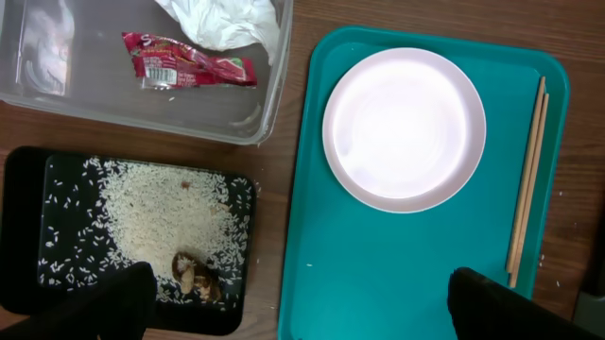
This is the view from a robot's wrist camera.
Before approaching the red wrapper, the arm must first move 12.1 centimeters to the left and 3.3 centimeters up.
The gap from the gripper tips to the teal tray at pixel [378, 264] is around 31.1 centimeters.
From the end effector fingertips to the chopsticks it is 39.0 centimeters.
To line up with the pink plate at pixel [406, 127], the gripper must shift right.
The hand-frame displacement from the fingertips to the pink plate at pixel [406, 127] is 12.3 centimeters to the right, 4.3 centimeters down and 28.1 centimeters forward.
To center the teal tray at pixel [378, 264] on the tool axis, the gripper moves 9.4 centimeters to the right and 19.9 centimeters down.
